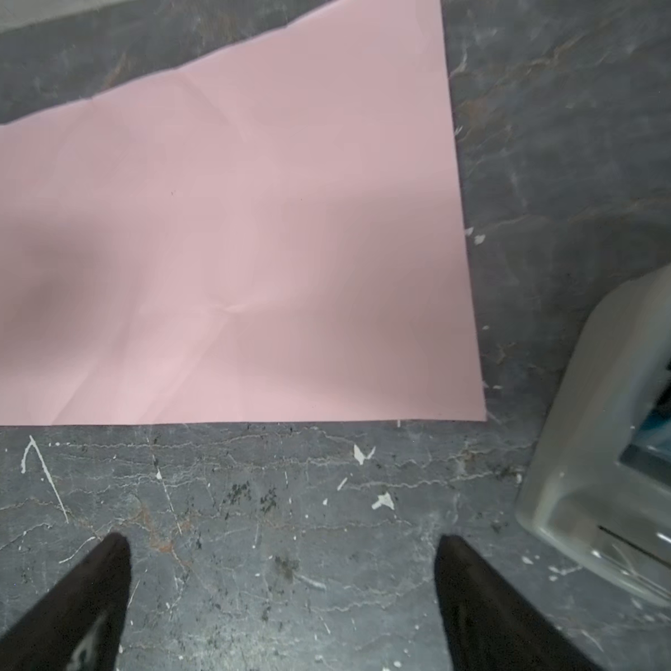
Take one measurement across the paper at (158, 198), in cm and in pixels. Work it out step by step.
Real span ≈ 26.6 cm
Opposite edges: (157, 73), (161, 422)
Span in pixels = √((161 − 157)² + (422 − 73)²) = 349 px
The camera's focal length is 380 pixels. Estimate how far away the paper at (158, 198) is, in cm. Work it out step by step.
Distance from the camera = focal length × real span ÷ span in pixels = 380 × 26.6 ÷ 349 = 29.0 cm
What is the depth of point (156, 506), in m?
0.234
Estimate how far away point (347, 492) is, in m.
0.200
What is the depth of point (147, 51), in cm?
32.3
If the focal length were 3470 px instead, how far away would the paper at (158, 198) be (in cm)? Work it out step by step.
Distance from the camera = focal length × real span ÷ span in pixels = 3470 × 26.6 ÷ 349 = 264.5 cm
